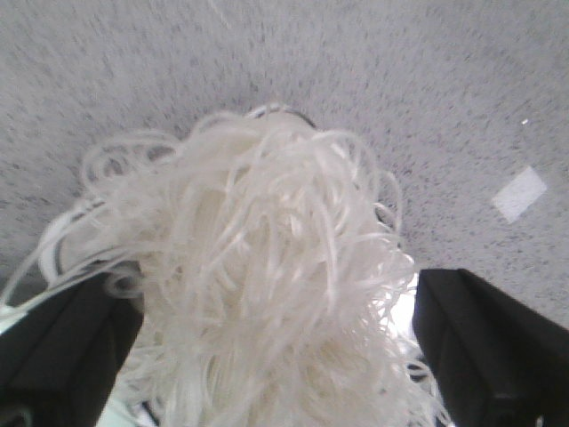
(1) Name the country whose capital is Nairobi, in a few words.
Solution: Kenya
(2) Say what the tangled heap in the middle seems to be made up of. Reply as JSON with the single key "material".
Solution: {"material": "thin, noodle-like strands"}
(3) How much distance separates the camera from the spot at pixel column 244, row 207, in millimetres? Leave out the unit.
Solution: 140
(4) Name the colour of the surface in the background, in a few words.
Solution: Speckled grey
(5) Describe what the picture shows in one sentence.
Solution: A tangled heap of pale, translucent strands sits between two dark gripper fingers, with a speckled grey surface behind it.
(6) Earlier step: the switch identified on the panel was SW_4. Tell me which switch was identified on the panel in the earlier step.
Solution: The switch identified on the panel was SW_4.
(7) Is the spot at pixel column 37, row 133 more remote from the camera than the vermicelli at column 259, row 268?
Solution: Yes
